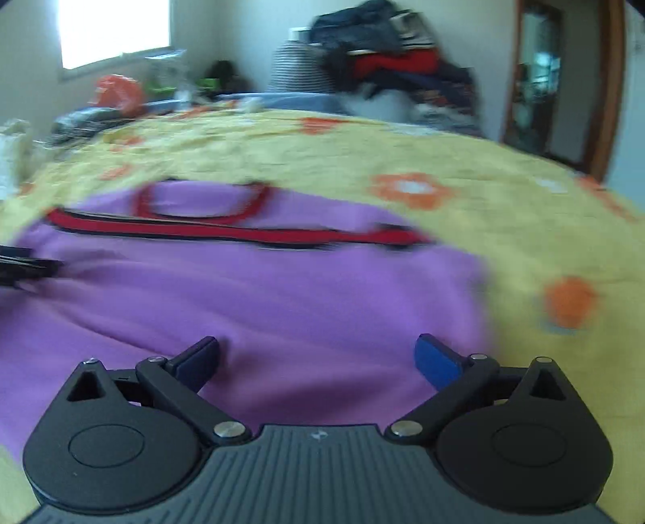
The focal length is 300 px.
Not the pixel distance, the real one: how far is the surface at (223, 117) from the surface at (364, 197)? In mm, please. Roughly 553 mm.
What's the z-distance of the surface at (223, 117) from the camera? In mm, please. Looks like 655 mm.
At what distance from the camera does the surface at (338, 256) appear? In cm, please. Around 21.3 cm.
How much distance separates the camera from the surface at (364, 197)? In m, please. The depth is 0.299 m.
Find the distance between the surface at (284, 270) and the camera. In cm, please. It's roughly 20.1 cm from the lens.
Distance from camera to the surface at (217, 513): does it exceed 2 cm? yes
